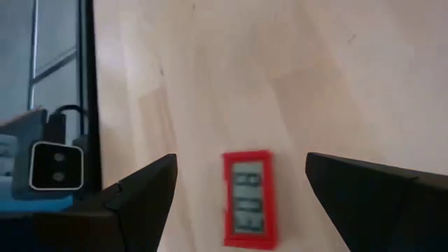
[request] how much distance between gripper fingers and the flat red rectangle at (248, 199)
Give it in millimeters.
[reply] Approximately 54mm.
